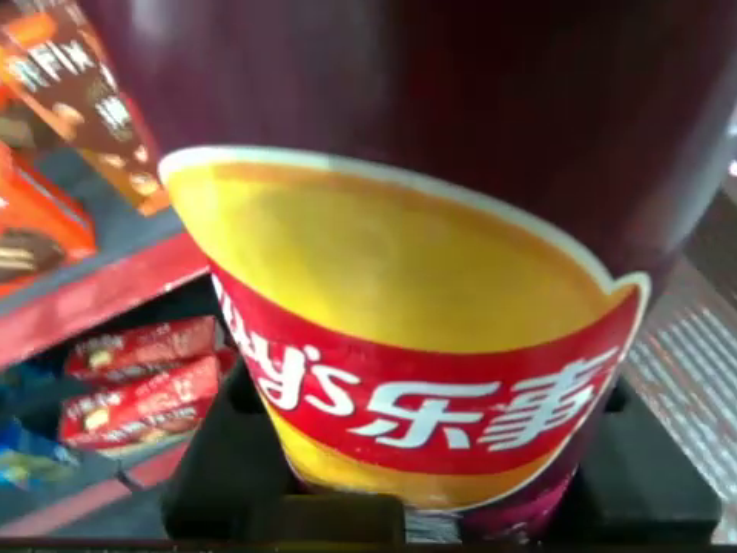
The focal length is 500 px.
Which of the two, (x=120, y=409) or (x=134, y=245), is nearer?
(x=134, y=245)

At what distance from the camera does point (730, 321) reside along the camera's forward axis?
46.2 cm

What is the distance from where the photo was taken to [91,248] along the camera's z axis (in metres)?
0.42

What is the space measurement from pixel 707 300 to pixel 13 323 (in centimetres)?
62.2

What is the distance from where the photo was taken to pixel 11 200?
14.56 inches

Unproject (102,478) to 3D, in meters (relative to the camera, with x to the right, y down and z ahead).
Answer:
(-0.411, 0.312, 0.786)

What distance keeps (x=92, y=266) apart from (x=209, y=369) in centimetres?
31.7

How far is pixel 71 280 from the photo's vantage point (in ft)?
1.39

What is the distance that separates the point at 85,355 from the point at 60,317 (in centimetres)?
37.9

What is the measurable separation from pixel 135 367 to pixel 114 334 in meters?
0.09

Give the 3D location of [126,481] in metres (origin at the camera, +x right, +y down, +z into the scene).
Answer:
(-0.373, 0.317, 0.786)

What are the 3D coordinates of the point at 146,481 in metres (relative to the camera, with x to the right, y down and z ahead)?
(-0.345, 0.319, 0.791)

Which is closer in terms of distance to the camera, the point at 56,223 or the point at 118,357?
the point at 56,223

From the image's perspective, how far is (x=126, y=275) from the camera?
42.8 centimetres

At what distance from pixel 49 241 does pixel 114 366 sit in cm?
39.1

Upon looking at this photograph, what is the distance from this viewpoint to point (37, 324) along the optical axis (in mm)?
433

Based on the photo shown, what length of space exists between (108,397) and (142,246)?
39.9 cm

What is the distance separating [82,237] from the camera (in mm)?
419

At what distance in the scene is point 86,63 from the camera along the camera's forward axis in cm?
31.3

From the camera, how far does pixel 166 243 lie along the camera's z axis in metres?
0.42
